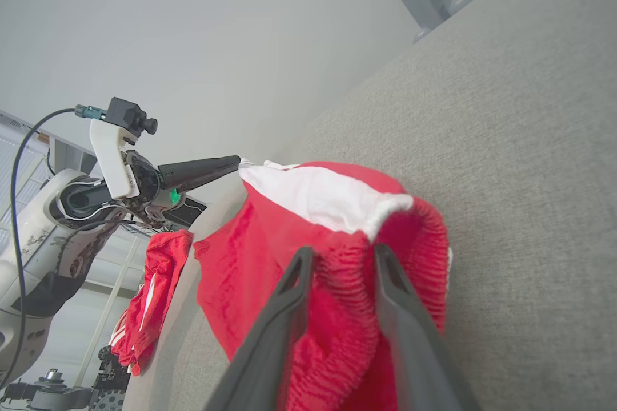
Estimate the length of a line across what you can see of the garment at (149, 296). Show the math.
Physical span ~ 21.2 cm
Edge pixels: (124, 365), (174, 232)
Apparent span = sqrt((174 - 124)**2 + (365 - 232)**2) = 142 px
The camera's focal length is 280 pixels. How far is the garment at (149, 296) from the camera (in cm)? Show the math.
Depth = focal length * physical span / apparent span = 280 * 21.2 / 142 = 41.8 cm
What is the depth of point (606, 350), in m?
0.084
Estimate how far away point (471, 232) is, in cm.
13.4
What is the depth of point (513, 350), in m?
0.102
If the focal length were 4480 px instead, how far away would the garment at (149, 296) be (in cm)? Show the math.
Depth = focal length * physical span / apparent span = 4480 * 21.2 / 142 = 668.8 cm
